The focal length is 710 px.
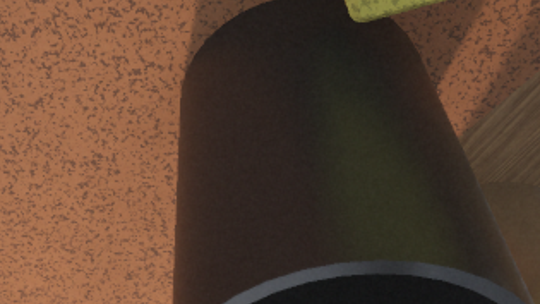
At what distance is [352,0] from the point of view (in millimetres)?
146

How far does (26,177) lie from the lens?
210 millimetres

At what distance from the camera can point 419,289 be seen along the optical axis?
0.176 meters

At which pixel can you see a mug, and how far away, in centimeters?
[321, 196], 12.2 centimeters

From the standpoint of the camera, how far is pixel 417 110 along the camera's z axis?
150 mm

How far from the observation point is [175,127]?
0.202m

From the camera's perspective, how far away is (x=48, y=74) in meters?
0.188

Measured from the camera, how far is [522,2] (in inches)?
7.35

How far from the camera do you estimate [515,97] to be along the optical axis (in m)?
0.205
